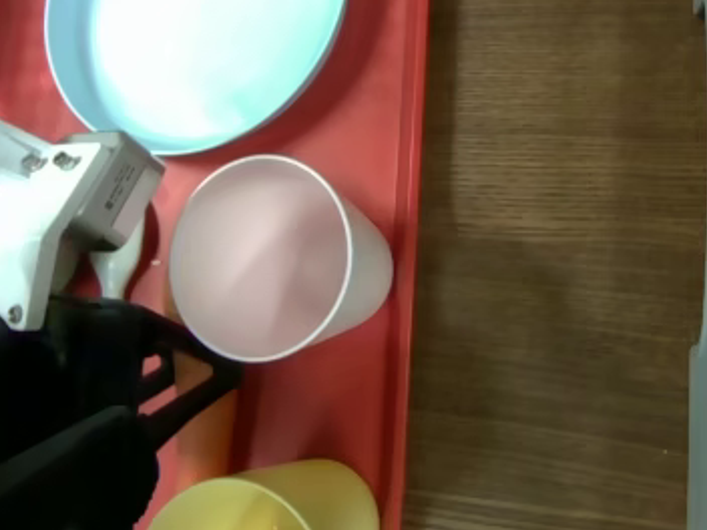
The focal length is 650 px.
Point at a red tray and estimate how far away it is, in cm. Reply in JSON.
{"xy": [322, 398], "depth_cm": 31.3}
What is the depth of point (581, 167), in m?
0.305
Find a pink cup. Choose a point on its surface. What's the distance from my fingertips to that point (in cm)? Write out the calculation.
Where the fingertips would meet: pixel (450, 442), depth ≈ 9.5 cm
Pink cup: pixel (282, 253), depth ≈ 31.0 cm
Forward = object depth - fingertip depth = 31.0 - 9.5 = 21.5 cm
Right of the fingertips ≈ -8.0 cm
Down from the fingertips ≈ -1.1 cm
Distance = sqrt(forward^2 + right^2 + down^2) = sqrt(21.5^2 + (-8.0)^2 + (-1.1)^2) = 23.0 cm
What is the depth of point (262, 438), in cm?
31.6
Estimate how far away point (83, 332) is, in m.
0.222
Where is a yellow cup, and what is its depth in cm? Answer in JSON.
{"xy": [304, 518], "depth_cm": 21.8}
